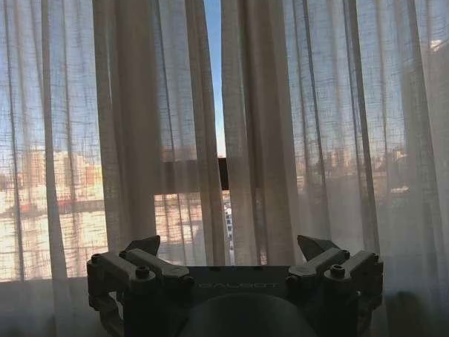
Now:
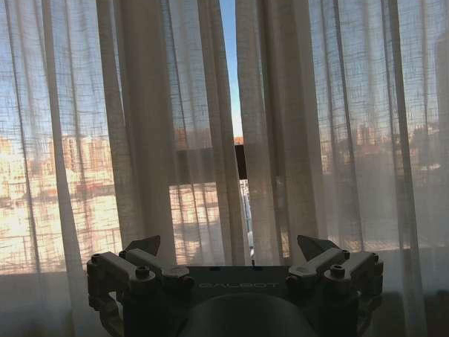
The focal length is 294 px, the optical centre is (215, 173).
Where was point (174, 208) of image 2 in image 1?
[159, 214]
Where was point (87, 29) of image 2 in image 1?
[83, 46]
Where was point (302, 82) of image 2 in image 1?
[279, 103]
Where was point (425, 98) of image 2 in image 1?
[384, 120]
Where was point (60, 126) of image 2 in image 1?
[53, 134]
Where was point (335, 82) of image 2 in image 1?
[308, 104]
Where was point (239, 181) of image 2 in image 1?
[221, 190]
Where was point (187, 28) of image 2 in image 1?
[177, 50]
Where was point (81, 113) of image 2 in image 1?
[73, 123]
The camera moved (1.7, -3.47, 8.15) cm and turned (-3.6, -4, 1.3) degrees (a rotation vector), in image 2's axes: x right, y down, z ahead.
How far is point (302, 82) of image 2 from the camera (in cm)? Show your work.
Same point in image 1: (279, 103)
Lens distortion: small
Corrected for the turn = (279, 103) rotated by (3.6, 4, -1.3) degrees = (300, 80)
Parallax in x = 300 − 302 = -2 px, too small to triangulate
Estimated depth ≈ 97.6 cm
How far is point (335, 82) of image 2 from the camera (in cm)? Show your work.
Same point in image 1: (308, 104)
Lens distortion: small
Corrected for the turn = (308, 104) rotated by (3.6, 4, -1.3) degrees = (331, 80)
Parallax in x = 331 − 335 = -4 px, too small to triangulate
Estimated depth ≈ 98.3 cm
